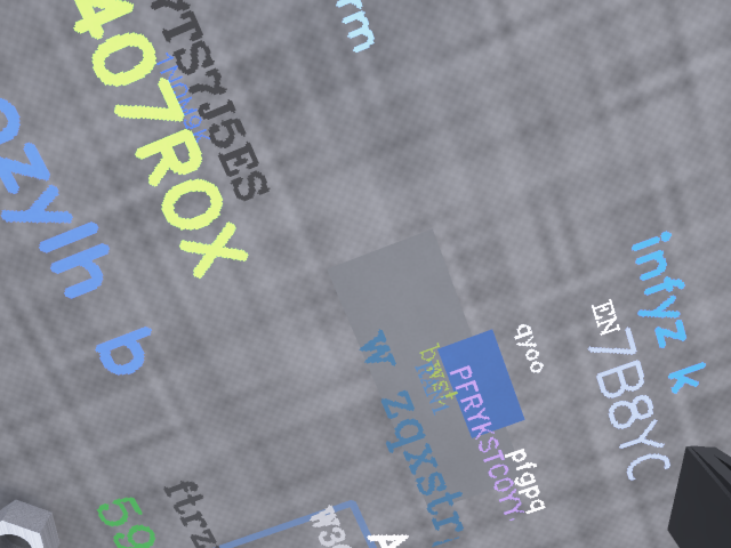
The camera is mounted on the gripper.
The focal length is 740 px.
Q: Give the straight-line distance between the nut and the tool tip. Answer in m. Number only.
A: 0.112
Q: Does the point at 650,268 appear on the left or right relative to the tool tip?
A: right
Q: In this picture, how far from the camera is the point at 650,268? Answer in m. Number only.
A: 0.167
